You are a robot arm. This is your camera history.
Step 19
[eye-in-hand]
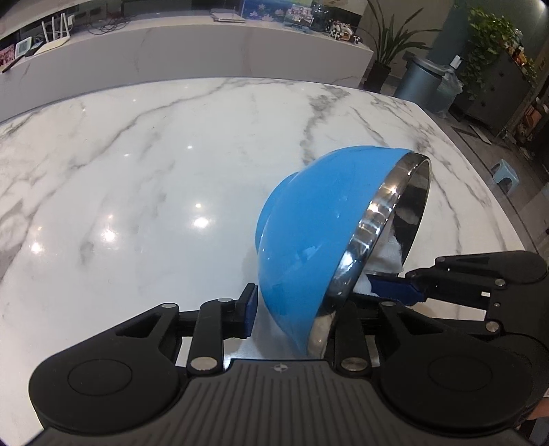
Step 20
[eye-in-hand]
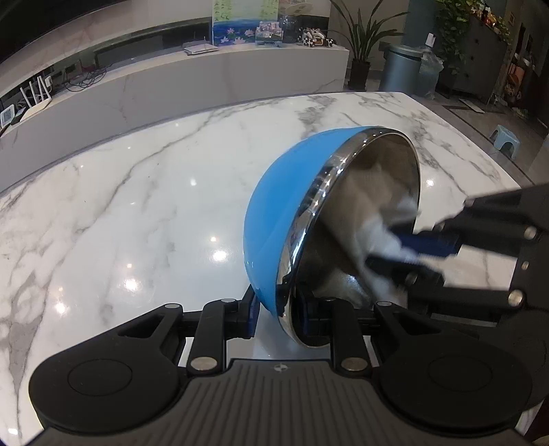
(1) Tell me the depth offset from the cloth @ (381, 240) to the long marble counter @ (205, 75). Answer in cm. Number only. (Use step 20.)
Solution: 89.4
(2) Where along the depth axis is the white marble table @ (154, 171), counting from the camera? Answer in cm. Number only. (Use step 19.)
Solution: 21.8
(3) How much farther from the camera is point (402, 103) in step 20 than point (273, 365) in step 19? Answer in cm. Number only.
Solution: 39.9
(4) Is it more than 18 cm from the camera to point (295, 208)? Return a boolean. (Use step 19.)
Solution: false
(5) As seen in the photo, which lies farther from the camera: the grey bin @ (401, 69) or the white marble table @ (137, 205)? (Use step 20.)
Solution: grey bin
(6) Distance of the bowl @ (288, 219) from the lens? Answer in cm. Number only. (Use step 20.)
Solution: 9.0
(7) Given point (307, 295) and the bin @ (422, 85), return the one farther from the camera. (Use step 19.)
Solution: bin @ (422, 85)
